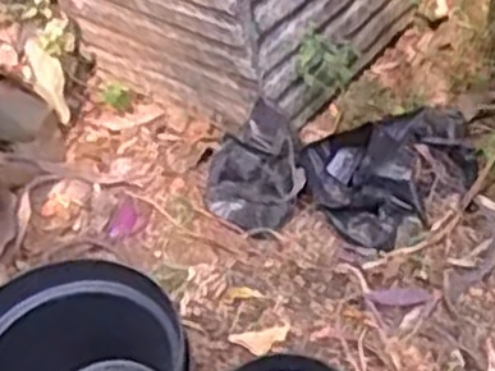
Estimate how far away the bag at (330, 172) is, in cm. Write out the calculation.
Edges: (208, 169), (475, 181)
True size ≈ 27.8 cm
Size in pixels = √((475 − 208)² + (181 − 169)²) = 267 px
Focal length ≈ 890 px
Depth = focal length × true size / size in pixels = 890 × 27.8 / 267 = 92.7 cm
